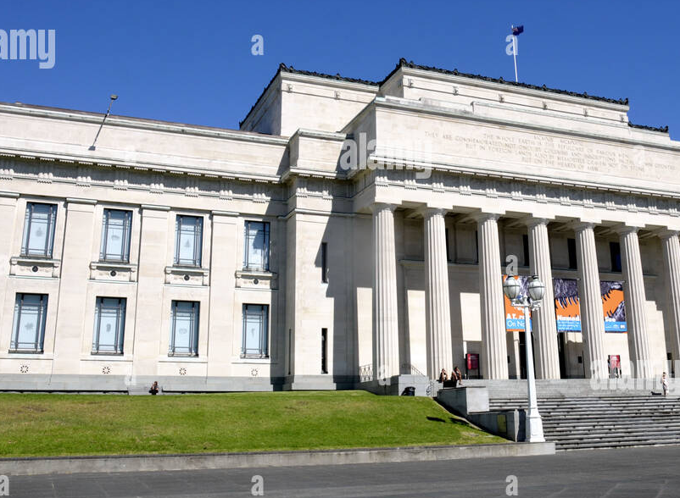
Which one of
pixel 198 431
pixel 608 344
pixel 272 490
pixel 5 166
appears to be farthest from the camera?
pixel 608 344

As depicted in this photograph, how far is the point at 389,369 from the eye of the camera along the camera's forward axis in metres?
38.5

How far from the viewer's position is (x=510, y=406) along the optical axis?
3410 centimetres

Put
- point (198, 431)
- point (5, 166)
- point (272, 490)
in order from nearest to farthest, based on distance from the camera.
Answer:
point (272, 490)
point (198, 431)
point (5, 166)

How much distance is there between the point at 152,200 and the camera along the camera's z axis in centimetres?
4140

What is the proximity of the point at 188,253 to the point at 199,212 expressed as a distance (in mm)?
2383

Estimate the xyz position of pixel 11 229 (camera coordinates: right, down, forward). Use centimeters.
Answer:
(-1647, -106, 3880)

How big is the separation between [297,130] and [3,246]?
16.6 metres

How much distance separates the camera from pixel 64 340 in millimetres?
38840

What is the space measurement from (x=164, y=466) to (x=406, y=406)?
46.6 ft

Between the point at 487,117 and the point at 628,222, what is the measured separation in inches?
428

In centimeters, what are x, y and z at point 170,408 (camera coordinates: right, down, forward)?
(-640, 601, 2938)

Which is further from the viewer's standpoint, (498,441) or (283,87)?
(283,87)

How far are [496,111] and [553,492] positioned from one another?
35.2 metres

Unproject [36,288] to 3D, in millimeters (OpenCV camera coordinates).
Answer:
(-15171, 1919, 38900)

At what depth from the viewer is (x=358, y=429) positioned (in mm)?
27565

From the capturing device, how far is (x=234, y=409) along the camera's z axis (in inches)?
1167

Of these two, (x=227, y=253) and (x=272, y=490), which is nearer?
(x=272, y=490)

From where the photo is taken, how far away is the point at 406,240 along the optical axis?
43949 mm

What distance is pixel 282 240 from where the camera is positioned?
43422 mm

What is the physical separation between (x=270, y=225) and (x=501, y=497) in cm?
3226

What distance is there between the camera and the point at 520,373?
4395 centimetres

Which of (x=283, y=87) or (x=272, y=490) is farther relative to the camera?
(x=283, y=87)
